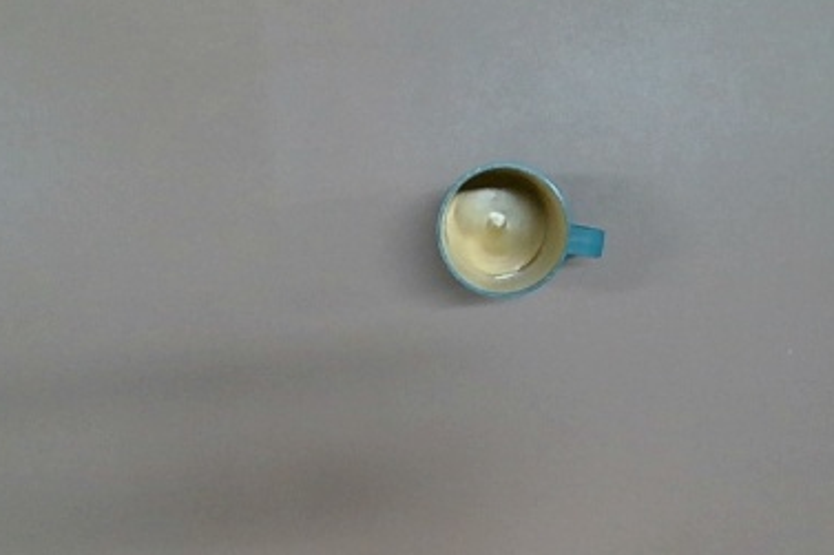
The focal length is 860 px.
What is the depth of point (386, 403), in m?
0.646
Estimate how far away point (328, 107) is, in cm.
60.5
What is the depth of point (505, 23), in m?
0.589
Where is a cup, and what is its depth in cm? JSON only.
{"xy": [507, 235], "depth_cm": 61.5}
